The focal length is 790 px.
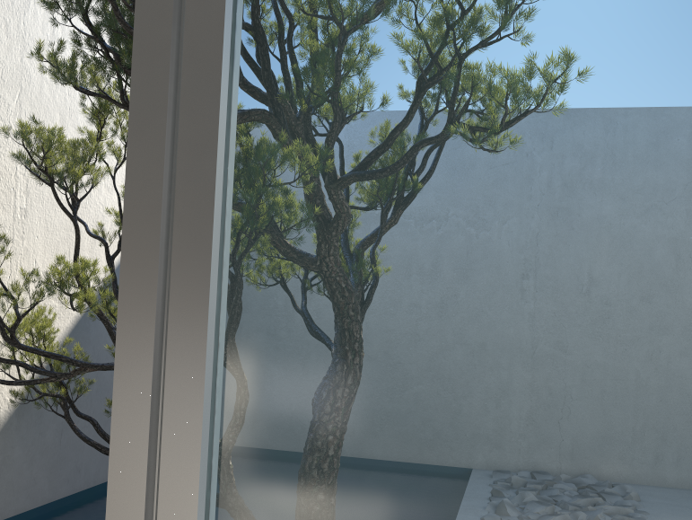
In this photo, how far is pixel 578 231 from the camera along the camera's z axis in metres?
0.31

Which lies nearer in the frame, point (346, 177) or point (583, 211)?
point (583, 211)

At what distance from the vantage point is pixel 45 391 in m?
3.56

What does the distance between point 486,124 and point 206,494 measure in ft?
0.64

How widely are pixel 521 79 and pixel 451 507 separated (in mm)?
173

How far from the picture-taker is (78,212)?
445 cm

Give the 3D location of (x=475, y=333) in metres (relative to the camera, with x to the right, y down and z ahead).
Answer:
(0.05, 0.03, 0.32)

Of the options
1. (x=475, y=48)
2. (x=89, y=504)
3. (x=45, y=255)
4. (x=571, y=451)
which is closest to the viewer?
(x=571, y=451)

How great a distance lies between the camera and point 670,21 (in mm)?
312

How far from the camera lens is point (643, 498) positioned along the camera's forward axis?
299 mm

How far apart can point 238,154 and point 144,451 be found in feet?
0.44

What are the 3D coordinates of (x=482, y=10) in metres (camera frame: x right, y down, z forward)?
(0.05, -0.10, 0.33)

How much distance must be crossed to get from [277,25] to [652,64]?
6.0 inches

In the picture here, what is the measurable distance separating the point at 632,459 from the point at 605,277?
7 centimetres

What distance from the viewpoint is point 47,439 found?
165 inches

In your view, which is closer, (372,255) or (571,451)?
(571,451)

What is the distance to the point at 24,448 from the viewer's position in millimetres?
3989

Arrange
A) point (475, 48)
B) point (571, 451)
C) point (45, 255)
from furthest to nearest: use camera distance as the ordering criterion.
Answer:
point (45, 255)
point (475, 48)
point (571, 451)

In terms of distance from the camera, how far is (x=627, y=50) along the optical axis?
0.32 metres

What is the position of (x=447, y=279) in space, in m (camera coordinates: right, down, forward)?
(0.04, 0.01, 0.32)

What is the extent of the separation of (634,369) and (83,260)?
113 inches

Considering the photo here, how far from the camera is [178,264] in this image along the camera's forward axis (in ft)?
1.10
